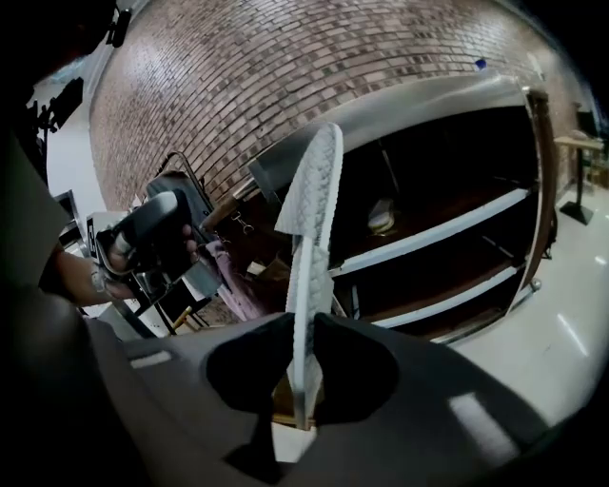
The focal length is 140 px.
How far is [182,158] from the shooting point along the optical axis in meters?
0.502

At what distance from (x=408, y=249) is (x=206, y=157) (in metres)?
1.075

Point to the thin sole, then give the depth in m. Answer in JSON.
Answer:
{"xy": [313, 239], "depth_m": 0.104}

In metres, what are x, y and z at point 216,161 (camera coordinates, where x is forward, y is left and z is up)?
(0.704, 0.528, 0.478)

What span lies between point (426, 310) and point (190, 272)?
0.873m

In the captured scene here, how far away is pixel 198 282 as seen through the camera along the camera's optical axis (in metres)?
0.460

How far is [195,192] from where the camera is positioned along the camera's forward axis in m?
0.629

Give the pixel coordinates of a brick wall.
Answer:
[286, 87]

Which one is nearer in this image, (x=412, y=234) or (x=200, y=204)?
(x=412, y=234)

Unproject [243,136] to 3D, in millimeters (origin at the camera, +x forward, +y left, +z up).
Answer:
(631, 335, 564)

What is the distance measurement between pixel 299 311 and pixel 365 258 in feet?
0.933

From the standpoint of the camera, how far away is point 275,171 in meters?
0.255

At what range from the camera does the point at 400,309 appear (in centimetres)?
45.9

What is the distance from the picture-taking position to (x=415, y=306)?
16.93 inches

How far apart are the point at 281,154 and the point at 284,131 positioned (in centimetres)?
53.4

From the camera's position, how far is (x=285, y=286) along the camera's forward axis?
0.385m

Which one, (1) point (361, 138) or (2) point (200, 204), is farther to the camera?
(2) point (200, 204)

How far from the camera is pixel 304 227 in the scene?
0.347 ft

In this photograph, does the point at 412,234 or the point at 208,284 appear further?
the point at 208,284
